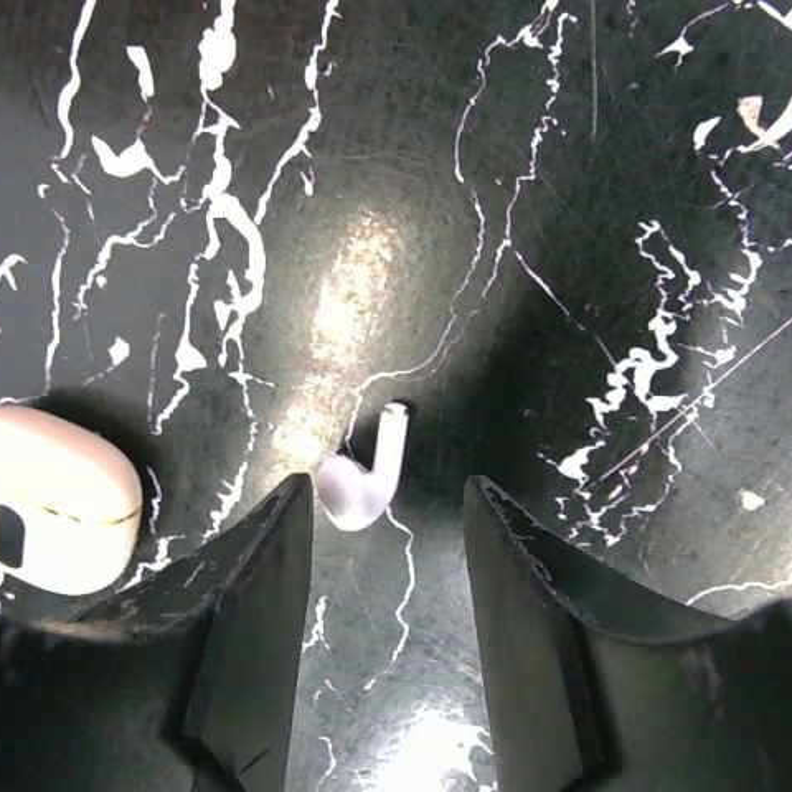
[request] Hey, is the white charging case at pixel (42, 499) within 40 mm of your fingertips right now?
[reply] no
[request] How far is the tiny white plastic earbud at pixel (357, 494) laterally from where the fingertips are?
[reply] left: 6 mm
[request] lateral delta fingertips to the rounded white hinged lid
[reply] left: 84 mm
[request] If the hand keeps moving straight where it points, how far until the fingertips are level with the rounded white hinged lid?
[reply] about 10 mm
